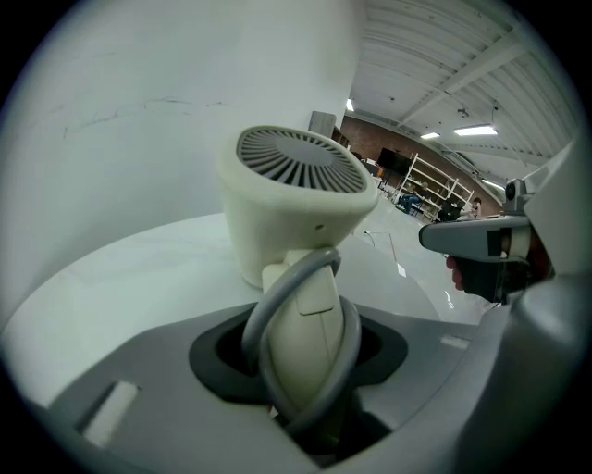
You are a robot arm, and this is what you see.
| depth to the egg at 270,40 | No egg visible. |
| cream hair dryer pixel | 297,199 |
